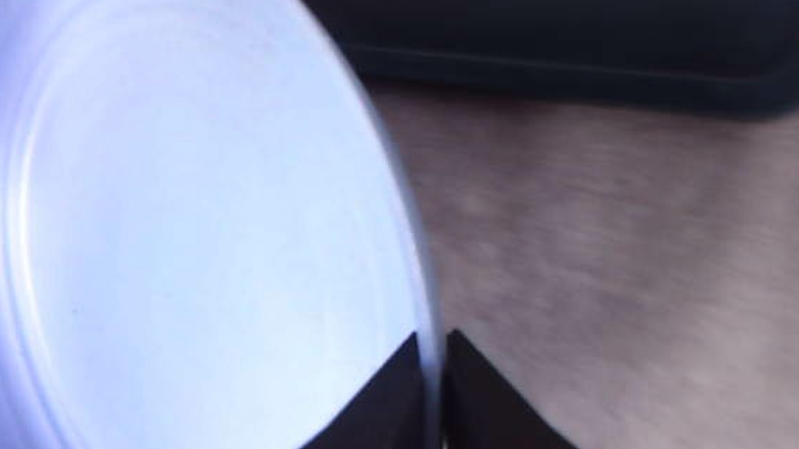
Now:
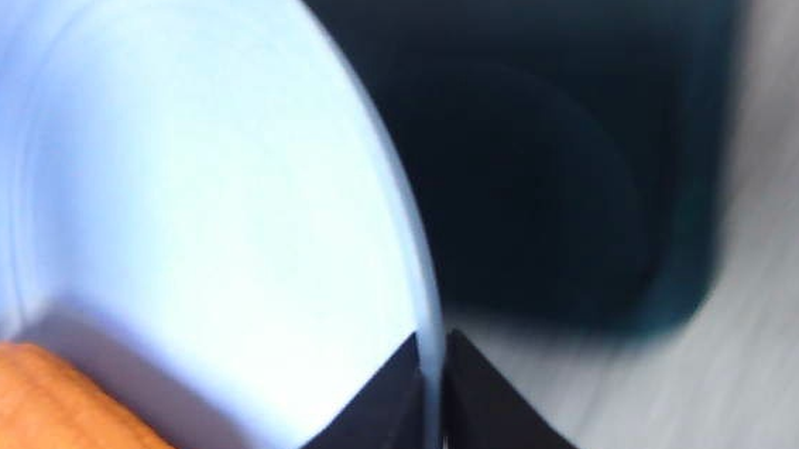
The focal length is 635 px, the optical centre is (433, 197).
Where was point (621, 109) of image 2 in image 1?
out of view
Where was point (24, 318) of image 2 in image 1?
hidden
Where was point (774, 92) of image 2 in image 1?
out of view
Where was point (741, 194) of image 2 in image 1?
out of view
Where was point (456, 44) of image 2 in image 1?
out of view
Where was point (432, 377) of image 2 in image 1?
on the gripper
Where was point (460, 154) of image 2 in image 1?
out of view
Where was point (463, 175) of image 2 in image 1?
out of view
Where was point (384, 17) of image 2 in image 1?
out of view
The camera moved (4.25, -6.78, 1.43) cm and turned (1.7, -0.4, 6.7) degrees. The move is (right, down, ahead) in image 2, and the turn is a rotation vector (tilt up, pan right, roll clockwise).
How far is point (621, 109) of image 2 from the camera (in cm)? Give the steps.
Match in image 1: out of view, so can't triangulate
Depth by eye ≈ 17.3 cm
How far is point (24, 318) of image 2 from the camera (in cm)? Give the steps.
Match in image 1: hidden, so can't triangulate
Depth by eye ≈ 20.8 cm
